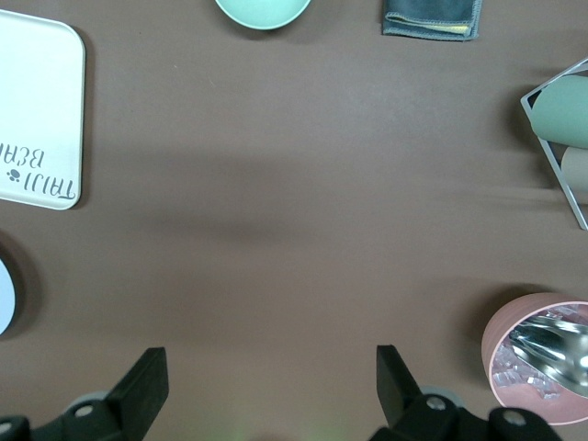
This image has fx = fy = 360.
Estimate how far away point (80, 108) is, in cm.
50.9
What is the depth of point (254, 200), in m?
0.535
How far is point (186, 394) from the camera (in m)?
0.629
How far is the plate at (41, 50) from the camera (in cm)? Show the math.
Actual span ≈ 26.5 cm
Edge pixels: (42, 18), (42, 206)
Span in pixels = 206 − 18 = 188 px
Distance = focal length × actual span / span in pixels = 360 × 26.5 / 188 = 50.7 cm
